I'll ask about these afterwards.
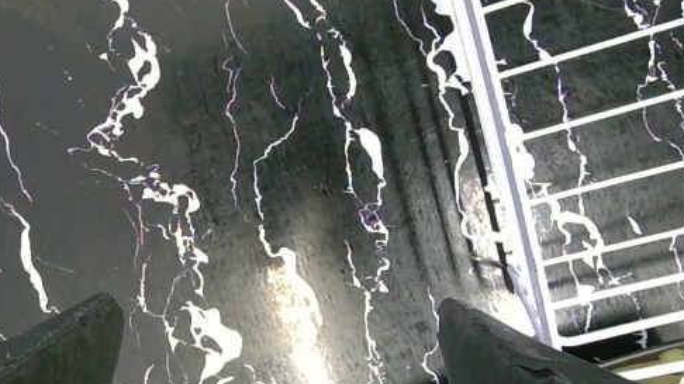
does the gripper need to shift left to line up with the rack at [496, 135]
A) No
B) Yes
A)
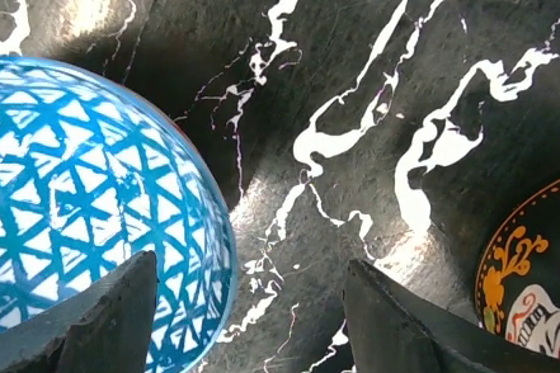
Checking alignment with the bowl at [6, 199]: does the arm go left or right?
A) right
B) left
B)
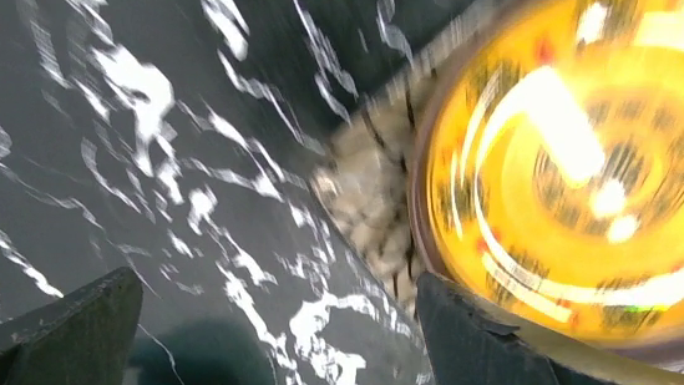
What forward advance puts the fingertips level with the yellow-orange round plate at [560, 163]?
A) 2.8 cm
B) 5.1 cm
B)
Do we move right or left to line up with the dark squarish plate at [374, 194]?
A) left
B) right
B)
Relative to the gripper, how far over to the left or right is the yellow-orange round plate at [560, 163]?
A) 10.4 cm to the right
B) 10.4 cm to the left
A)
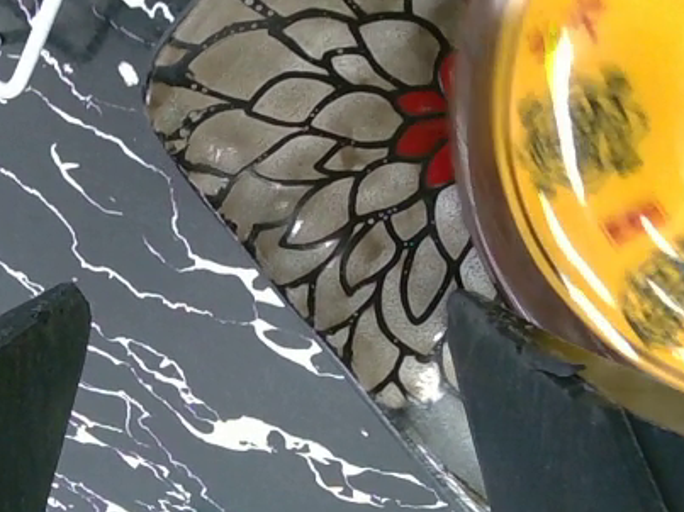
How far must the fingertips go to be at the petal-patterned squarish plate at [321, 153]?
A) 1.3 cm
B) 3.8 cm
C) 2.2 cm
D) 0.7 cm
B)
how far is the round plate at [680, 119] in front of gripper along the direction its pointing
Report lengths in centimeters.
0.6 cm
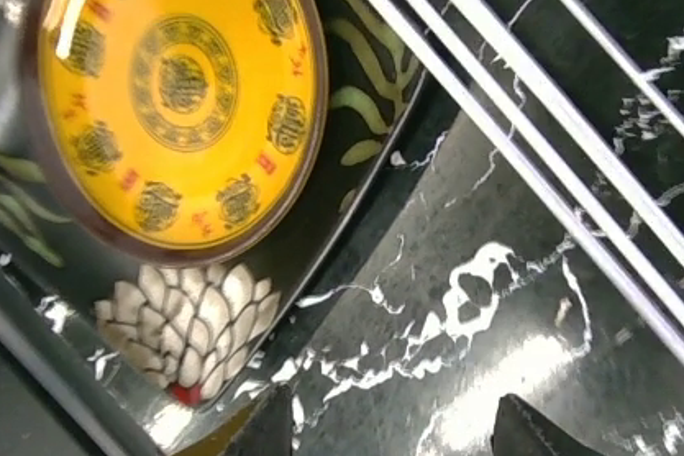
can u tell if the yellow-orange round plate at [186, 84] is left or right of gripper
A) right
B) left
B)
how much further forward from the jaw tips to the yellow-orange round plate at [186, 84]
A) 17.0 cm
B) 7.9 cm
A)
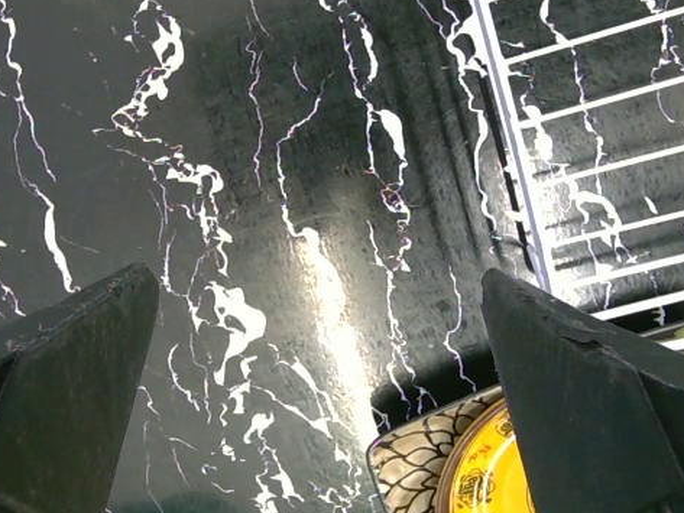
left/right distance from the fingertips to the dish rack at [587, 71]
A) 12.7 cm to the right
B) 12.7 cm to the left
A)
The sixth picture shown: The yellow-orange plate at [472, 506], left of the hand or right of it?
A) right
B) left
A)
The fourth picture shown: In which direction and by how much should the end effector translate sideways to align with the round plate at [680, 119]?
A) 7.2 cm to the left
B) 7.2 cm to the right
B)
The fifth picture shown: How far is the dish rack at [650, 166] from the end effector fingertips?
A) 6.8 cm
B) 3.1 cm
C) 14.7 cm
C)
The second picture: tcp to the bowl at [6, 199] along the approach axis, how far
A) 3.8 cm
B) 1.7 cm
A)
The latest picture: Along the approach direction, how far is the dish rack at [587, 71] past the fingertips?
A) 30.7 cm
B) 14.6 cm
B)
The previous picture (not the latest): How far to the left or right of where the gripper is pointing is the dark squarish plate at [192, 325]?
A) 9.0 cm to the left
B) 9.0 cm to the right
A)
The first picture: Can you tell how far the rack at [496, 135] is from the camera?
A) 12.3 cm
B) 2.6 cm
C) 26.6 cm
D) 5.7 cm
C)
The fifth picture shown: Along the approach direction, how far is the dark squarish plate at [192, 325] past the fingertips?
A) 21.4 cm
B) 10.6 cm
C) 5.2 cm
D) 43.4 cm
B)
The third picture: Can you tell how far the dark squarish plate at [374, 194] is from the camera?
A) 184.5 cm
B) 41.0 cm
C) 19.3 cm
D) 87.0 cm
C)
